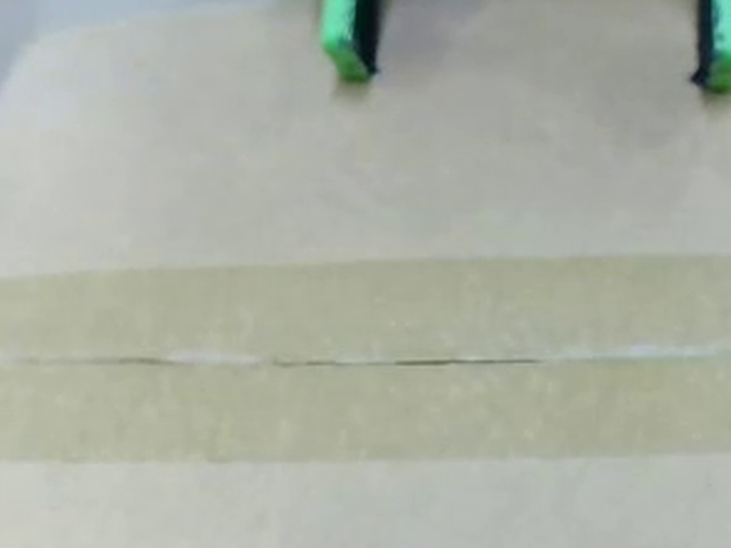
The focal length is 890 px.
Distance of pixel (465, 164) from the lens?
20.7 centimetres.

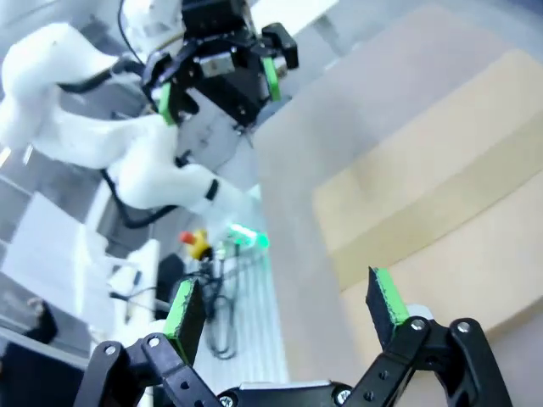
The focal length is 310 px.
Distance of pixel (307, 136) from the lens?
64.4 centimetres.

